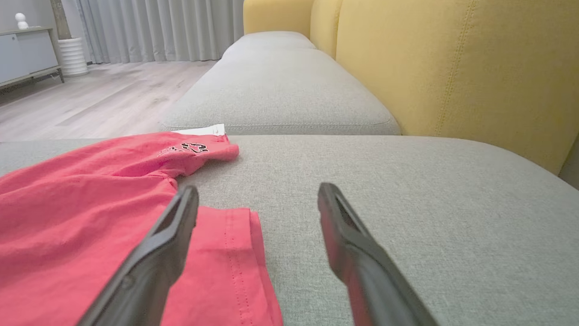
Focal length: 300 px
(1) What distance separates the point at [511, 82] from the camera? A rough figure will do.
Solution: Approximately 0.57 metres
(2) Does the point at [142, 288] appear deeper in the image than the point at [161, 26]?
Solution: Nope
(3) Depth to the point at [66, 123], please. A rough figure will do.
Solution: Approximately 1.62 metres
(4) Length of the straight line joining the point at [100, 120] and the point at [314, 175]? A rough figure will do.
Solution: Approximately 1.78 metres
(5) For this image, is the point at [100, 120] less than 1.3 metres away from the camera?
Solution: Nope
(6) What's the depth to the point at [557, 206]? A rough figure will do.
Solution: Approximately 0.32 metres
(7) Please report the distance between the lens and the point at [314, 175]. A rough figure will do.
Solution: Approximately 0.35 metres
